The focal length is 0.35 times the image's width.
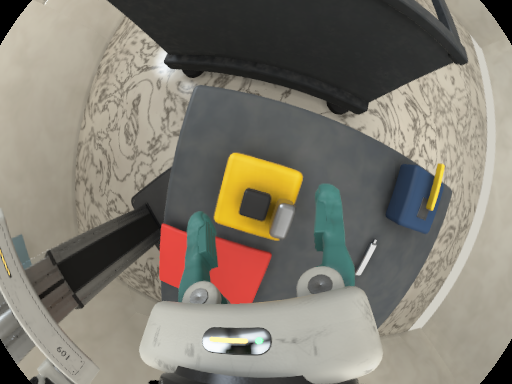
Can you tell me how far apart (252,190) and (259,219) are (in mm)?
32

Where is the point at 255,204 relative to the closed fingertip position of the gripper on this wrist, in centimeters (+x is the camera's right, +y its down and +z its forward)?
(-0.5, 0.0, 6.3)

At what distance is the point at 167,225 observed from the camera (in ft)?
0.862

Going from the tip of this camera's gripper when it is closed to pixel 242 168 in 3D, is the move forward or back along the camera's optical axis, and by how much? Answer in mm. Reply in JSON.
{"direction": "forward", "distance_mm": 75}

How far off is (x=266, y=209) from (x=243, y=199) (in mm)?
26

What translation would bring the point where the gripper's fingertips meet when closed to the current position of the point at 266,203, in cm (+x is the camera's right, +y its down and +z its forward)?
(0.7, -0.1, 6.2)

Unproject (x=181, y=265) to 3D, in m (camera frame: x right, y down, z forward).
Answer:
(-0.129, 0.128, 0.272)

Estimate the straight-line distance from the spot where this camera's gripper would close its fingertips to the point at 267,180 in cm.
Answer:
8.0

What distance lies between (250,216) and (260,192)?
28mm

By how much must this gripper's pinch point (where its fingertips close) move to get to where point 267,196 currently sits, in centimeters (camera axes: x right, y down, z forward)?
(0.8, -0.8, 6.2)

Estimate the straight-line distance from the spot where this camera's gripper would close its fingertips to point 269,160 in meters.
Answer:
0.143

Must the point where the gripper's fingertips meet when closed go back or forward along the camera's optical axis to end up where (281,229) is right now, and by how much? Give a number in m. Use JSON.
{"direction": "forward", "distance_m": 0.054}

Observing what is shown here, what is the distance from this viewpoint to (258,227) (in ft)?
0.685

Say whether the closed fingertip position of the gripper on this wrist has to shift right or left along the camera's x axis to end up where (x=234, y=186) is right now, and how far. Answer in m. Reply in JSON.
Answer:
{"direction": "left", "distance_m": 0.029}

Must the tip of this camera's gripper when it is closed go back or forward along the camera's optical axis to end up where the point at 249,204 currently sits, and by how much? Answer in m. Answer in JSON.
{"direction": "forward", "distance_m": 0.063}

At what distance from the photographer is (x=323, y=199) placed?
0.320 feet

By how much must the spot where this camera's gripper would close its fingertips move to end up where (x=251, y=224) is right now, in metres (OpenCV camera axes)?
(-0.010, 0.026, 0.086)

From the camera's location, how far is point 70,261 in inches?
13.16

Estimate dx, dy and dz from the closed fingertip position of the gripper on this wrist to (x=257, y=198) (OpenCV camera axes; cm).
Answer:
(-0.3, -0.6, 6.2)

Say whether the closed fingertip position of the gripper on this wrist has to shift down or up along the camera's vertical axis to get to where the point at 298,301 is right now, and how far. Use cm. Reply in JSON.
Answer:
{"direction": "down", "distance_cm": 1.7}
